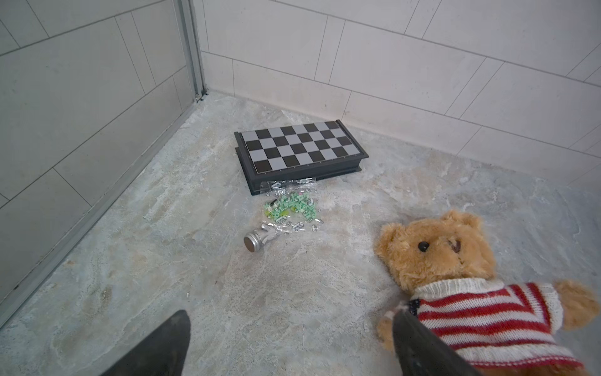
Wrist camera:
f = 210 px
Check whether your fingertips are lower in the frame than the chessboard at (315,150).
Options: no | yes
yes
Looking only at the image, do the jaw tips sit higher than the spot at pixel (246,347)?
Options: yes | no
yes
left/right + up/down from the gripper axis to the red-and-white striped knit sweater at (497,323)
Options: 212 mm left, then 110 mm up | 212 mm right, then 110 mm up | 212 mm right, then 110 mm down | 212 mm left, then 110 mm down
212 mm right, then 110 mm down
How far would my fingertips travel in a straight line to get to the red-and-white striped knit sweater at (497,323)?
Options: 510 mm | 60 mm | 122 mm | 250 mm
250 mm
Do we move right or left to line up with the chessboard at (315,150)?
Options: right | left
right
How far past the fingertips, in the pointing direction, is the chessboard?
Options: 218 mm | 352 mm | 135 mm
352 mm
